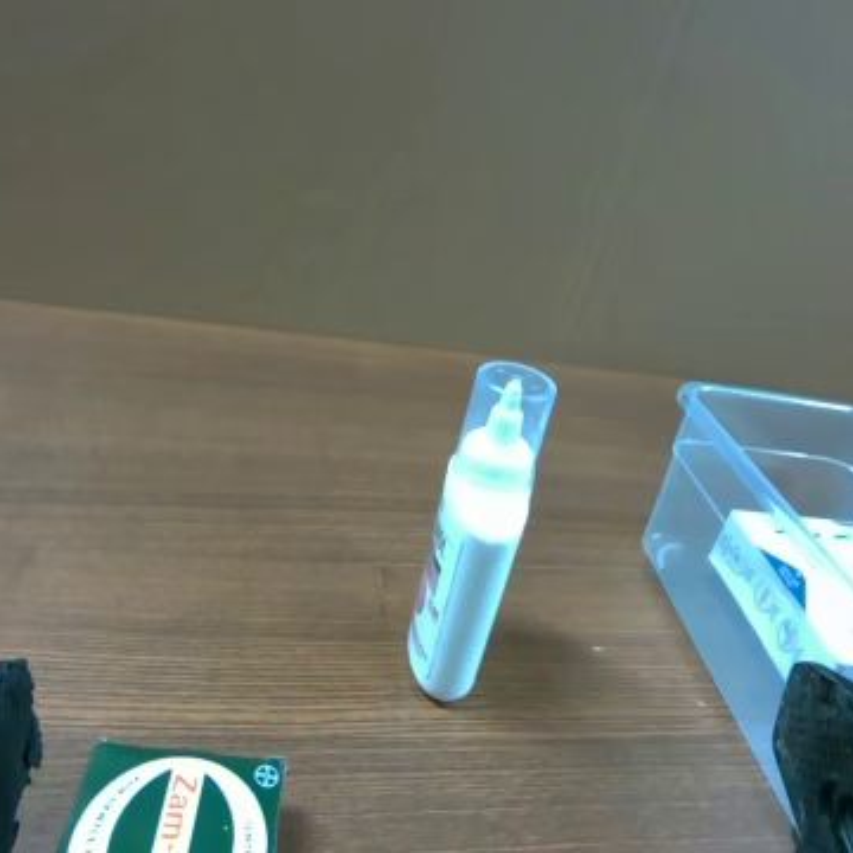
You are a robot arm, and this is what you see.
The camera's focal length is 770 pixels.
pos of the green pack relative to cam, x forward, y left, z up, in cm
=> (22.7, 7.2, -11.1)
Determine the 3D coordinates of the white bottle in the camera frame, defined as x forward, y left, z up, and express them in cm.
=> (27.5, -2.8, -1.5)
